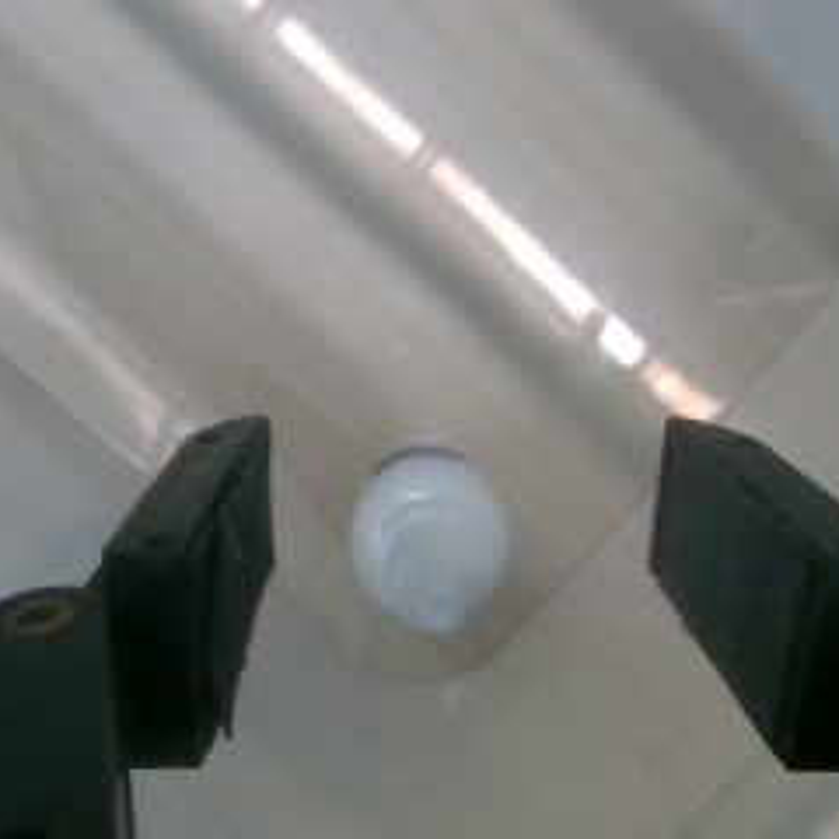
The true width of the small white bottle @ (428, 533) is 3.2 cm.
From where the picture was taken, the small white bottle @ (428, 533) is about 14.1 cm away.
